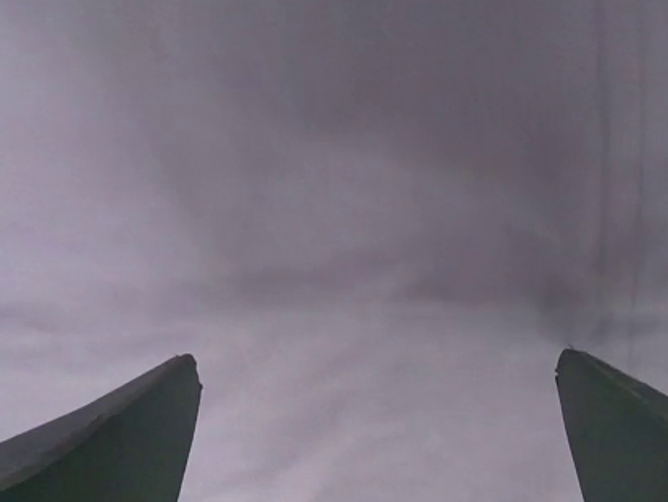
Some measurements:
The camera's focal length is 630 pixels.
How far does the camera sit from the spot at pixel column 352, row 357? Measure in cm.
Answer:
17.9
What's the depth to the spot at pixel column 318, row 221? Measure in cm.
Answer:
15.3
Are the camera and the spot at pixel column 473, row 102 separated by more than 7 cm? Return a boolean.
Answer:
True
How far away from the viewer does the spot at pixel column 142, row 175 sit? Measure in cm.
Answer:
16.2
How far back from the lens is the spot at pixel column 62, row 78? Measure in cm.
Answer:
15.2
